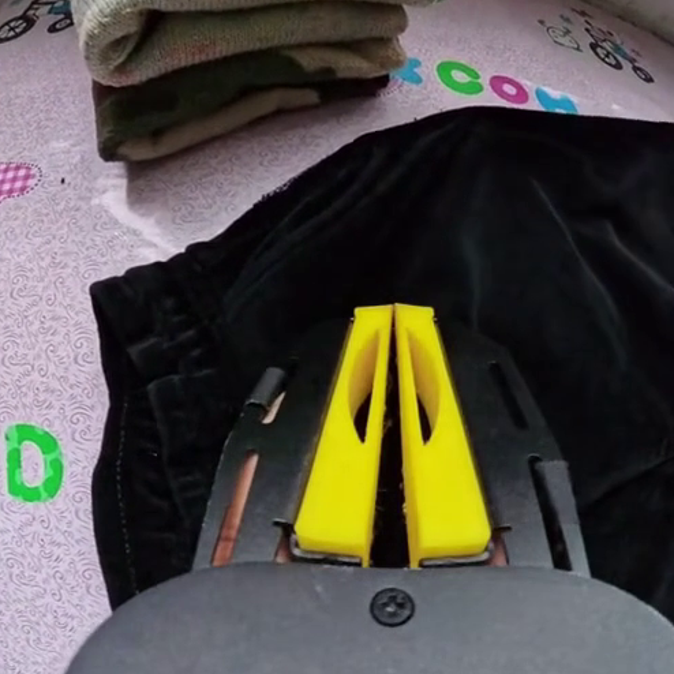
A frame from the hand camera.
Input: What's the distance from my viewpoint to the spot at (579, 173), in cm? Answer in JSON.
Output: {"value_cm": 23.6}
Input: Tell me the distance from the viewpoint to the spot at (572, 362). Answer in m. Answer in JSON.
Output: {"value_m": 0.194}
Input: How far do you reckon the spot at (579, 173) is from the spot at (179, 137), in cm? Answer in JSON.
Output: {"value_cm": 28.0}
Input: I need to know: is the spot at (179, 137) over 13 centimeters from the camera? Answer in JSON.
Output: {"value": true}
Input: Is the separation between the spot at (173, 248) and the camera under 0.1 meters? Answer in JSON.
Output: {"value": false}
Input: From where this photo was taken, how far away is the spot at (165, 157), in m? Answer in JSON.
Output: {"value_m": 0.217}
